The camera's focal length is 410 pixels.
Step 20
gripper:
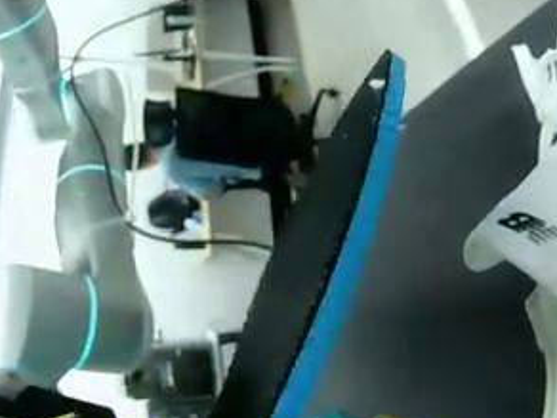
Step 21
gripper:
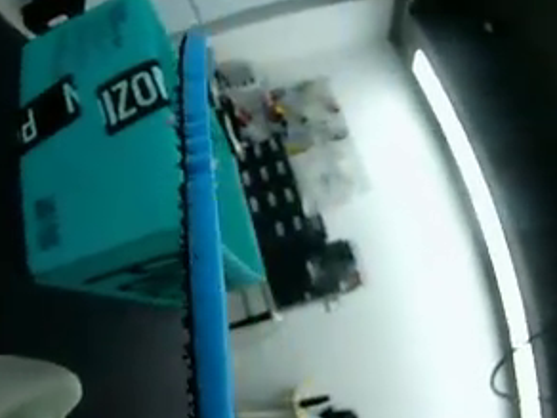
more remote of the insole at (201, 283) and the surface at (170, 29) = The surface at (170, 29).
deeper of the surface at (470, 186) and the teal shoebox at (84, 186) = The surface at (470, 186).
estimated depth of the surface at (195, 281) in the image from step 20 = 3.00 metres.
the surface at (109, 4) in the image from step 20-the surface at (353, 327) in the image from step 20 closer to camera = The surface at (353, 327) in the image from step 20.
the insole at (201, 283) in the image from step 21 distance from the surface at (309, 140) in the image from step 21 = 3.49 metres.
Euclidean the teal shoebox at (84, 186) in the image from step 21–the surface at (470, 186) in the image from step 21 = 3.09 metres.
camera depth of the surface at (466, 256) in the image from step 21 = 3.10 metres.
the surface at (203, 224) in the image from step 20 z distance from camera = 2.76 metres.
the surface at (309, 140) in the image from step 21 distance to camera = 3.50 metres.
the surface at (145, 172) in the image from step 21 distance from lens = 0.30 metres.
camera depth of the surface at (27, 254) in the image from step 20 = 2.74 metres.
